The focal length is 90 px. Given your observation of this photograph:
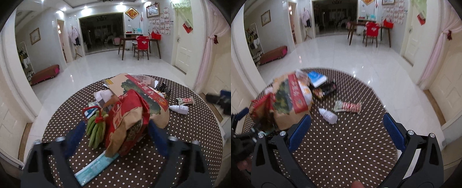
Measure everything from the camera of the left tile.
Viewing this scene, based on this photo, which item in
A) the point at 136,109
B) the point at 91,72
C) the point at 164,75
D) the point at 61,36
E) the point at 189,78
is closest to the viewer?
the point at 136,109

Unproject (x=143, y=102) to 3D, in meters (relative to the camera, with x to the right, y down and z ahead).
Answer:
(0.033, 0.007, 0.108)

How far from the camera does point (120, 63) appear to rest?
253.3cm

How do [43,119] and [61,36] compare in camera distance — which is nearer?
[43,119]

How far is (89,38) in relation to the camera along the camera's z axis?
165.17 inches

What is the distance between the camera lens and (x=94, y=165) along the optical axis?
127mm

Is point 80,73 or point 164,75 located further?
point 80,73

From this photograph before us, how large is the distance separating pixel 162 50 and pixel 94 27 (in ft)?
12.793

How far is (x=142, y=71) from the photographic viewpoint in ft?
6.666

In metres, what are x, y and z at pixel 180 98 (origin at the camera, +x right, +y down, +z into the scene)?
(0.214, 0.004, 0.242)

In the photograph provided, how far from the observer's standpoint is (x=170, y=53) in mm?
2195

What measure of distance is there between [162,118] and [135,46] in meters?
2.986

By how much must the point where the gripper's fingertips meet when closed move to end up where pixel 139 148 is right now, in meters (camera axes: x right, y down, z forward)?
(0.047, 0.069, 0.023)

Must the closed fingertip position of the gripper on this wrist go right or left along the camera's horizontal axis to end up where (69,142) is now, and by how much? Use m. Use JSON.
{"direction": "left", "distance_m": 0.043}

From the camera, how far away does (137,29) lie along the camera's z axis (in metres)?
3.412

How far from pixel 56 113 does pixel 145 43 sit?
2.870 meters

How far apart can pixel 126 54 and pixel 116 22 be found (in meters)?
2.550

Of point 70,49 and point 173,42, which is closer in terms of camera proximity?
point 173,42

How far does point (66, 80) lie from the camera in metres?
2.042

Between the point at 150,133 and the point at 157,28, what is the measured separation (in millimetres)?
3673

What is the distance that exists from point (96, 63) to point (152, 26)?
8.871 feet

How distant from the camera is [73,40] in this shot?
121.62 inches

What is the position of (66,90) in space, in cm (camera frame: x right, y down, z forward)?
(-107.5, -14.0, 170.1)

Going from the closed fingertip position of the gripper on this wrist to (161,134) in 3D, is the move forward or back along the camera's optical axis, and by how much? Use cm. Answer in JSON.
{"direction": "back", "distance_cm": 5.6}

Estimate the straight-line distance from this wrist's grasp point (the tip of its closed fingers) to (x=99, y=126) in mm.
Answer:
39

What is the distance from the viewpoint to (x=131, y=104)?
0.106 metres

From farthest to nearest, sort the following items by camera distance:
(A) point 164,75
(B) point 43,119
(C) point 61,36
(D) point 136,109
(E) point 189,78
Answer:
(C) point 61,36, (A) point 164,75, (E) point 189,78, (B) point 43,119, (D) point 136,109
